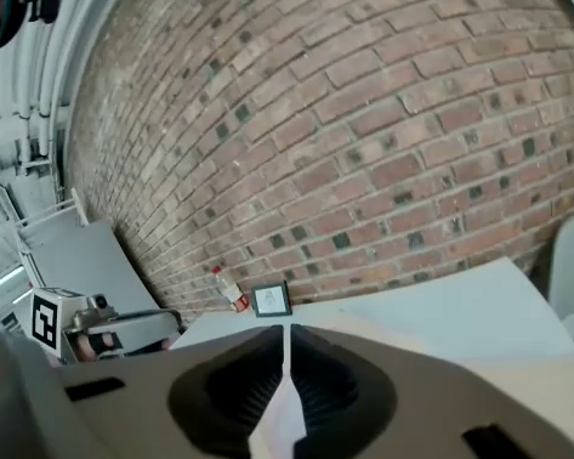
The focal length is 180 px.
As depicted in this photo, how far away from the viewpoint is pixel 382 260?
0.447m

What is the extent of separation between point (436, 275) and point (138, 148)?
1145 mm

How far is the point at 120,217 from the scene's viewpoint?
0.890m

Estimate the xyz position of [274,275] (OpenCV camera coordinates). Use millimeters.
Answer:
(-41, 152, 597)

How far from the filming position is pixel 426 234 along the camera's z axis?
1.256 feet

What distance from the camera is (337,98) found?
1.140 ft

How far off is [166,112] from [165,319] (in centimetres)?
66.4

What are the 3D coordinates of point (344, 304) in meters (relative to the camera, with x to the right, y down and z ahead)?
(0.169, 0.220, 0.503)

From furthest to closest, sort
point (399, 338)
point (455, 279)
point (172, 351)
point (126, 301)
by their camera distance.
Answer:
point (126, 301), point (455, 279), point (399, 338), point (172, 351)

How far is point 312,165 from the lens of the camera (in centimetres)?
42.6

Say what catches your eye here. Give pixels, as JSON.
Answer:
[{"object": "paper", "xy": [277, 440]}]

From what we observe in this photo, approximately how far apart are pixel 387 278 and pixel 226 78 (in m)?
0.701

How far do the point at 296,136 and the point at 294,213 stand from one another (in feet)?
0.636

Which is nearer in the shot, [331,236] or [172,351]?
[172,351]

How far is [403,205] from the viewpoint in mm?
382

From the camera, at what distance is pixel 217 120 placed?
460 millimetres

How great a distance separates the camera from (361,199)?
0.414 metres

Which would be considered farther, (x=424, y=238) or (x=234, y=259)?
(x=234, y=259)
